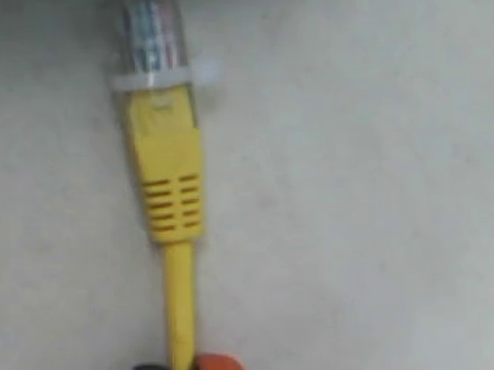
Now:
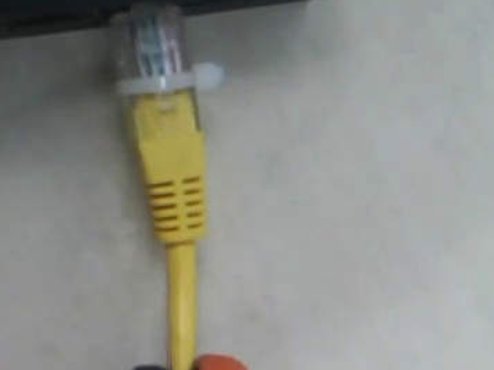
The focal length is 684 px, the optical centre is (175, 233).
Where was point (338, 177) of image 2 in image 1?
[349, 36]
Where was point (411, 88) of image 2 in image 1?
out of view
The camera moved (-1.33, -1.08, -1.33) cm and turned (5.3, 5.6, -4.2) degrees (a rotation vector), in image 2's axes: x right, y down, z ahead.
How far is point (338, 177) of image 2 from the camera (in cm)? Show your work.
In image 1: (349, 36)
Lens distortion: small
With the camera's turn undone = (349, 36) rotated by (-5.3, -5.6, 4.2) degrees = (288, 116)
Shift in y = 116 - 177 = -61 px
Pixels from centre = 116 - 233 = -117 px
Depth = (focal length * move down - pixels from centre * move ahead) / shift = (684 * (-1.08) - (-117) * (-1.33)) / (-61) = (-738.72 - 155.61) / (-61) = -894.33 / (-61) = 14.7 cm
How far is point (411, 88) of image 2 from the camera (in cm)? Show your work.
In image 1: out of view, so can't triangulate
Estimated depth ~ 15.2 cm
